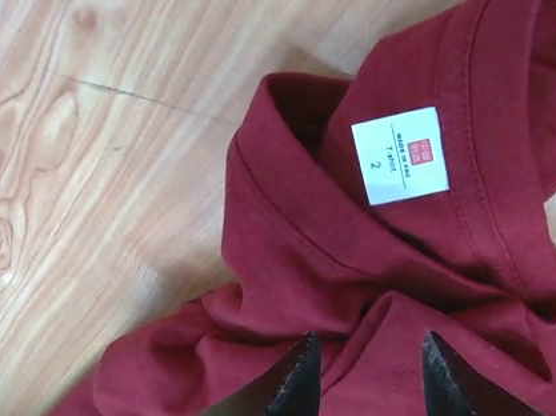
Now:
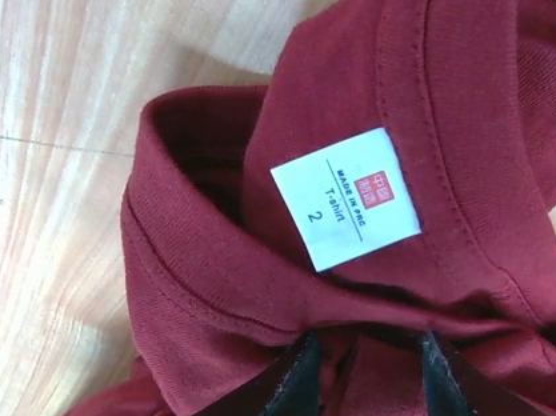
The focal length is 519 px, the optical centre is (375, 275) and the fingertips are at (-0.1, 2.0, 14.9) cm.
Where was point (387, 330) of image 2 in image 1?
[409, 276]
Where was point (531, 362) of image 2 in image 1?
[516, 328]
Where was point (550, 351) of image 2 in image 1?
[531, 318]
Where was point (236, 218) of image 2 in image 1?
[317, 160]
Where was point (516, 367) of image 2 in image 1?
[505, 331]
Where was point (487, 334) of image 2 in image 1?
[484, 297]
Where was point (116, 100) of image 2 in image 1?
[235, 78]
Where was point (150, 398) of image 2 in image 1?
[198, 324]
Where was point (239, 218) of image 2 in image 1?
[319, 161]
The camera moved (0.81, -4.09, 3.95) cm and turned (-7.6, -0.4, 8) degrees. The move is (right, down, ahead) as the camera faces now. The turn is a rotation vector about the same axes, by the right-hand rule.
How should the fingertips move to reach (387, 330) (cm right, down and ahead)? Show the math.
In image 1: (409, 276)
Lens distortion: small
Without the rotation = (409, 276) rotated by (7.6, 0.4, -8) degrees = (408, 202)
Parallax in y = 202 - 330 = -128 px
Pixels from centre = 202 - 275 = -73 px
Depth = (focal length · move down - pixels from centre · move ahead) / parallax = (519 · (-4.09) - (-73) · 3.95) / (-128) = (-2122.71 - (-288.35)) / (-128) = -1834.36 / (-128) = 14.3 cm
Right of the camera = (x - centre x) · depth / focal length = (387 - 375) · 14.3 / 519 = 0.3 cm
Down from the camera = (y - centre y) · depth / focal length = (330 - 275) · 14.3 / 519 = 1.5 cm
From the fingertips = (right, down, depth) - fingertips = (0.3, 1.5, 14.3) - (-0.1, 2.0, 14.9) = (0.4, -0.5, -0.6) cm
Between the fingers? yes
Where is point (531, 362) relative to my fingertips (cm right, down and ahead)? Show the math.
In image 1: (516, 328)
Lens distortion: small
Without the rotation = (516, 328) rotated by (7.6, 0.4, -8) degrees = (521, 239)
Parallax in y = 239 - 362 = -123 px
Pixels from centre = 239 - 275 = -36 px
Depth = (focal length · move down - pixels from centre · move ahead) / parallax = (519 · (-4.09) - (-36) · 3.95) / (-123) = (-2122.71 - (-142.2)) / (-123) = -1980.51 / (-123) = 16.1 cm
Right of the camera = (x - centre x) · depth / focal length = (531 - 375) · 16.1 / 519 = 4.8 cm
Down from the camera = (y - centre y) · depth / focal length = (362 - 275) · 16.1 / 519 = 2.7 cm
From the fingertips = (right, down, depth) - fingertips = (4.8, 2.7, 16.1) - (-0.1, 2.0, 14.9) = (4.9, 0.7, 1.2) cm
Between the fingers? maybe
